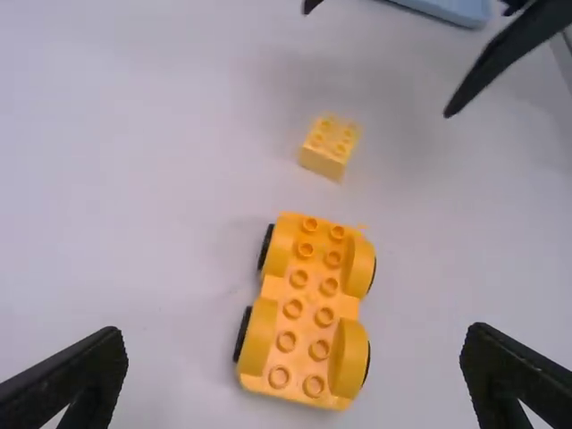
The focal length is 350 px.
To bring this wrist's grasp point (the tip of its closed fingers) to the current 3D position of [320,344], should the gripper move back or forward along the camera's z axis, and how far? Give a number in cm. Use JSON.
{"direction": "forward", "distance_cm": 7.3}

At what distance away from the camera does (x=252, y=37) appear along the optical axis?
0.314 metres

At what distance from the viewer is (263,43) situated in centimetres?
31.2

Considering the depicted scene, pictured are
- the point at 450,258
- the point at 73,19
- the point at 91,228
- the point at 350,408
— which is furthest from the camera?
the point at 73,19

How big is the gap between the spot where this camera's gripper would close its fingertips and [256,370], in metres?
0.071

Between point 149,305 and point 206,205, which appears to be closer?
point 149,305

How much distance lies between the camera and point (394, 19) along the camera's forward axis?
382 mm

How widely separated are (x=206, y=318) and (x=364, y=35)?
0.316m

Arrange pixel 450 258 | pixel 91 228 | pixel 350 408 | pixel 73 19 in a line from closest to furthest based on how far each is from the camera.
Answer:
1. pixel 350 408
2. pixel 91 228
3. pixel 450 258
4. pixel 73 19

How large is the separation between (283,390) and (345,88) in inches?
9.66

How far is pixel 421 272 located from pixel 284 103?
16.4 cm

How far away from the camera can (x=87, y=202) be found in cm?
20.1

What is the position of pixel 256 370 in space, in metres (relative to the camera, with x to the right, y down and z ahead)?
(-0.016, 0.068, 0.155)

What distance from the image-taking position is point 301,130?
0.871ft

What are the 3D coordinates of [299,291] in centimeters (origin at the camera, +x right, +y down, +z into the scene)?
(0.3, 3.8, 17.9)

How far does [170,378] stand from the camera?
16.4 cm

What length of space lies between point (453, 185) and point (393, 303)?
0.116 meters

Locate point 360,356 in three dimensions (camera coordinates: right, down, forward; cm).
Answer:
(3.0, 6.2, 15.7)

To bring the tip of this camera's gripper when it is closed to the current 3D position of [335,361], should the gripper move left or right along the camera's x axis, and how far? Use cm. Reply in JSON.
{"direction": "right", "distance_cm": 1.9}

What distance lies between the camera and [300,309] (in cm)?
17.3

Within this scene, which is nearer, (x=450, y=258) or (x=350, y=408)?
(x=350, y=408)

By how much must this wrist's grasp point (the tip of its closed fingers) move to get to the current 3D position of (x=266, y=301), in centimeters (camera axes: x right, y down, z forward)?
(-1.3, 0.5, 6.9)

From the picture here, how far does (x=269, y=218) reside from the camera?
220mm

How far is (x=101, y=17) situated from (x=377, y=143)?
0.826 ft

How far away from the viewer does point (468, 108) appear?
324mm

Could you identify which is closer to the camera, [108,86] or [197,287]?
[197,287]

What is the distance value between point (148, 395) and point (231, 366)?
0.039 metres
